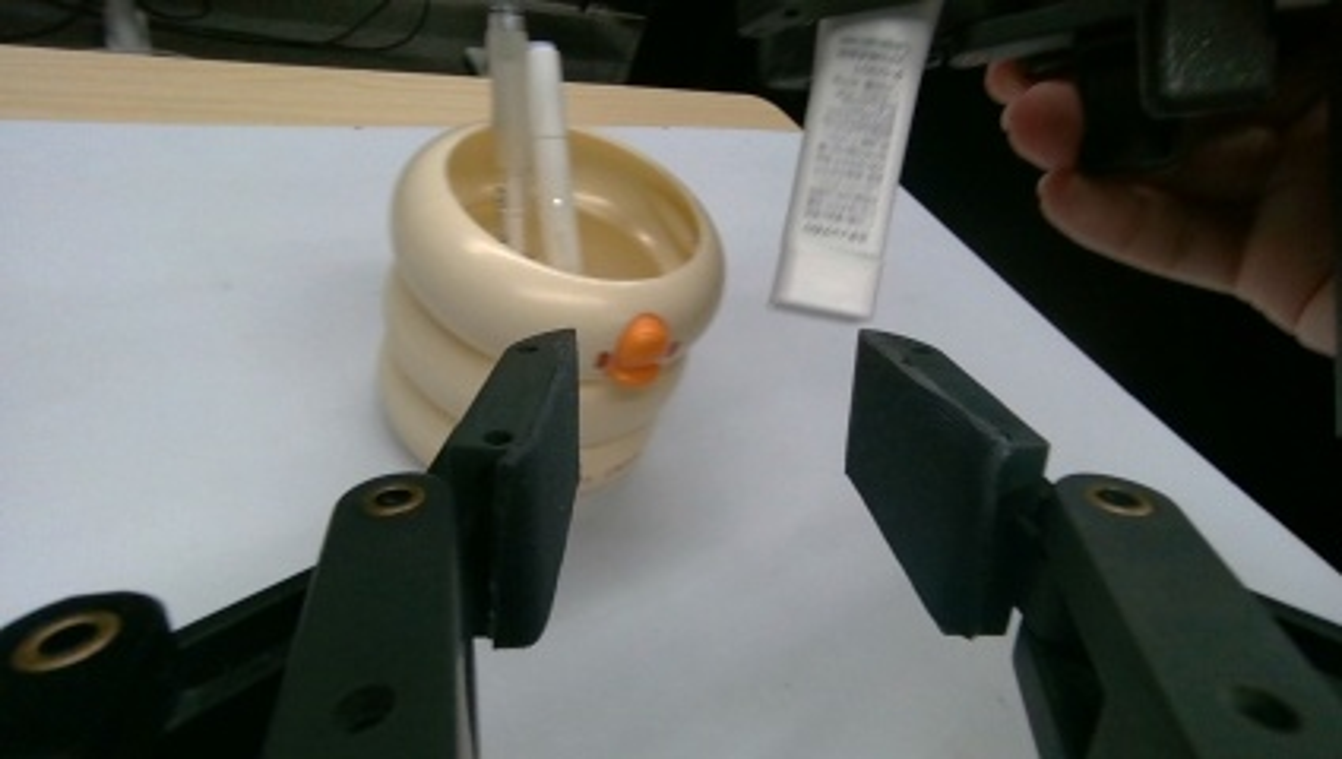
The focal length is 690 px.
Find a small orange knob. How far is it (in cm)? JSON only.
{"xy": [644, 349], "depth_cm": 18.4}
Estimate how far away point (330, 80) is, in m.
0.411
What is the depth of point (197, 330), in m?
0.242
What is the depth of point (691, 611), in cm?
23.6
